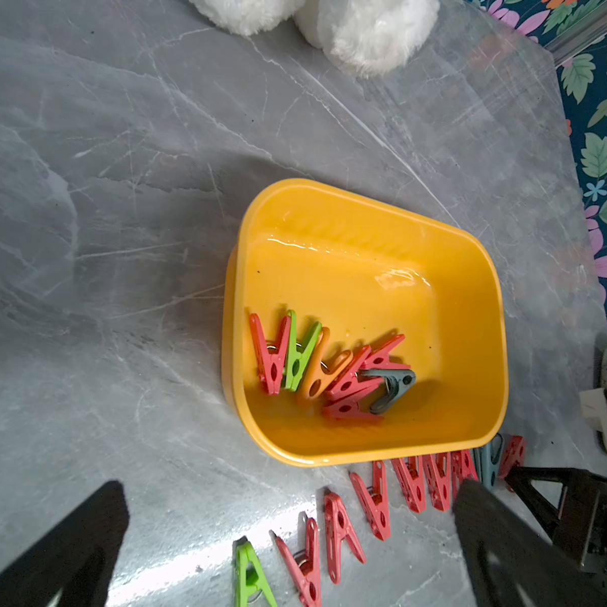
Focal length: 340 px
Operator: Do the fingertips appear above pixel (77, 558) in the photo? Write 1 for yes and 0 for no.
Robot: 1.
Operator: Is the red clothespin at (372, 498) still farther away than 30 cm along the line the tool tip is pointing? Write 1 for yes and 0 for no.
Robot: 0
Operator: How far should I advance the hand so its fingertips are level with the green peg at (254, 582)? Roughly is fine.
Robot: Looks like 6 cm.
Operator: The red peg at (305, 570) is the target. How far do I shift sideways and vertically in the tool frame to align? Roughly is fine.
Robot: The in-plane displacement from the gripper axis to the red peg at (305, 570) amounts to 1 cm to the right and 18 cm down.
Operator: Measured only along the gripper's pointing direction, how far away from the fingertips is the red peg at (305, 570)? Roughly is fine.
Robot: Something like 7 cm.
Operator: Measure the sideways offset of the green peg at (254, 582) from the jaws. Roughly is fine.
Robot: About 3 cm to the left.
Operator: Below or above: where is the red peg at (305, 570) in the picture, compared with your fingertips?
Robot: The red peg at (305, 570) appears below the fingertips in the picture.
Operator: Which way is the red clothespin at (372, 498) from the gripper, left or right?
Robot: Right.
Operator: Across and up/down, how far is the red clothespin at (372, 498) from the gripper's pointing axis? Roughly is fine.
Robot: You'd move 6 cm to the right and 17 cm down.
